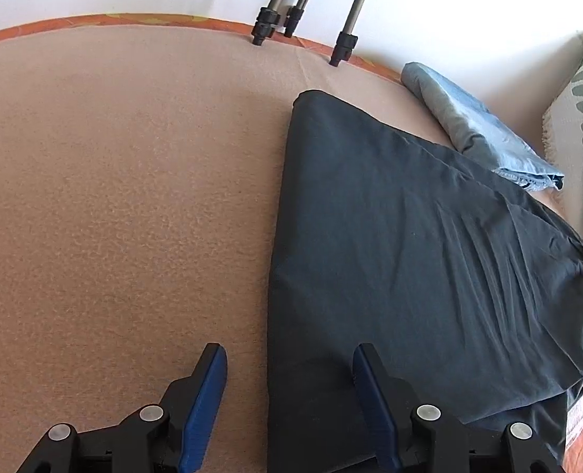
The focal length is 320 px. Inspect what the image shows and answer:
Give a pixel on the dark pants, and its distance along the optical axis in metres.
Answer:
(428, 260), 0.175 metres

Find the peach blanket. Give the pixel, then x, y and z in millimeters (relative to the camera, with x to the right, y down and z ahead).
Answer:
[87,207], at (-98, -16, 133)

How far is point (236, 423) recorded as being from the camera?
4.09 inches

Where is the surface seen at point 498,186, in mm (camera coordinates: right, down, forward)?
(210, -55, 278)

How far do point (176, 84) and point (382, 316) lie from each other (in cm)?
22.1

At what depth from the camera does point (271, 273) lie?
0.471ft

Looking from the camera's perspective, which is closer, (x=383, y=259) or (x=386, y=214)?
(x=383, y=259)

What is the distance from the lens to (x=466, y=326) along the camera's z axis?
0.509ft

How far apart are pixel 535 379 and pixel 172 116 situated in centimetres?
29.3

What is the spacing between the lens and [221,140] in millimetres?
197

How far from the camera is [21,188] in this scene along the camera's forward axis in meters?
0.123

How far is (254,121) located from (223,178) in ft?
0.228

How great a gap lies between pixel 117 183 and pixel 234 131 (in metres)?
0.090

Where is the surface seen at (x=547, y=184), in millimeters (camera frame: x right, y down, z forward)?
(377, -88, 364)

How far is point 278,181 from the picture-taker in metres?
0.192

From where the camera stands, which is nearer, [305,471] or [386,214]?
[305,471]

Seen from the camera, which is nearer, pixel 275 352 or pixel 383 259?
pixel 275 352

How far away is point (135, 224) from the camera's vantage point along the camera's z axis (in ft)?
0.455

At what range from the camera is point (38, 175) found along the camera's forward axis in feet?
0.434
